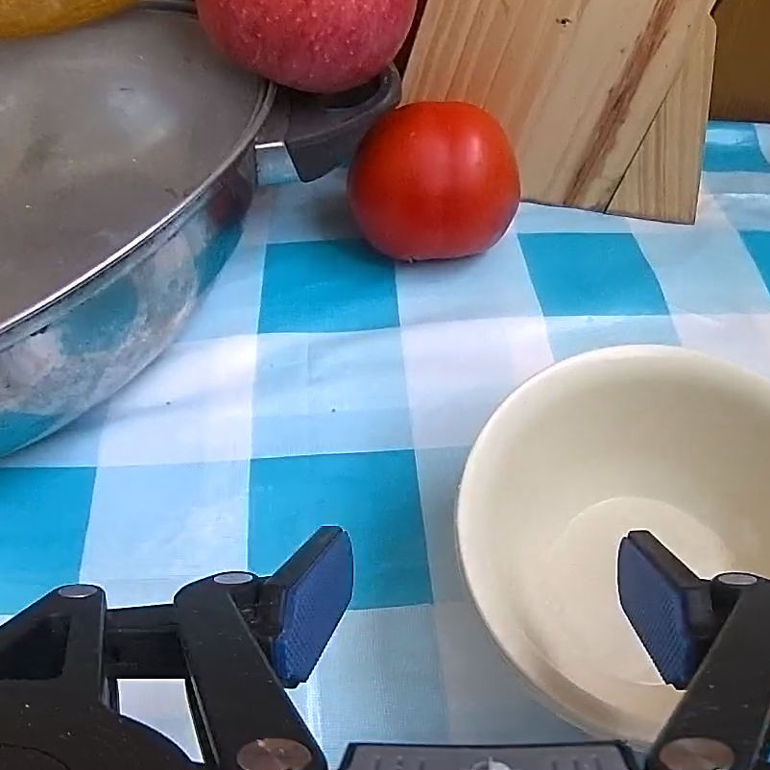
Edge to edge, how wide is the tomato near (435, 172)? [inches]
Around 2.7 inches.

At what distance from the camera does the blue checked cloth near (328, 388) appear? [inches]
Around 9.9 inches.

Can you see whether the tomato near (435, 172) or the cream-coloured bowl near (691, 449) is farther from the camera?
The tomato.

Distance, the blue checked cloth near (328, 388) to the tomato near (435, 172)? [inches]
Around 3.5 inches.

